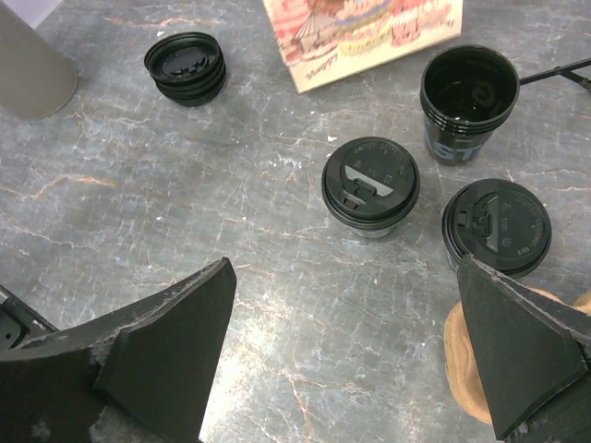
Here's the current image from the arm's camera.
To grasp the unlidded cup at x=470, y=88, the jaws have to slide right.
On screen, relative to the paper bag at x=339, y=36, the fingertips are lower.
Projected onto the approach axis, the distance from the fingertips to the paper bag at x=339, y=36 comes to 0.374 m.
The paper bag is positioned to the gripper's left.
